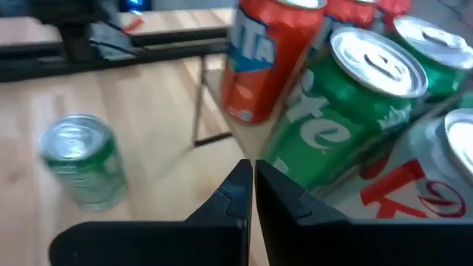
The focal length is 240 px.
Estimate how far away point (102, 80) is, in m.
0.43
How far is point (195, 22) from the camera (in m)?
0.59
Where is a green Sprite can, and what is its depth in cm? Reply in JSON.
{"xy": [358, 88], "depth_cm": 11.7}
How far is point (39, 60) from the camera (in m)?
0.41
